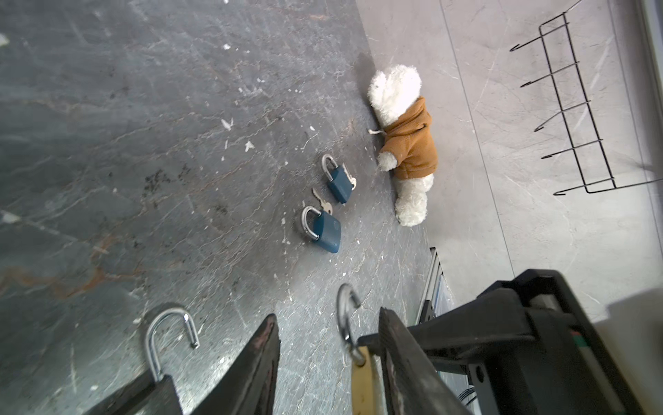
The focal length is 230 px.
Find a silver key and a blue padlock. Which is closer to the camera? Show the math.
Silver key: at (325, 205), depth ~ 28.8 cm
Blue padlock: at (325, 234), depth ~ 25.3 cm
Depths: 25.3 < 28.8
Closer: blue padlock
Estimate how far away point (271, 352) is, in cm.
8.0
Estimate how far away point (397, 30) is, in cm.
62.0
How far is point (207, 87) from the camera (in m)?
0.190
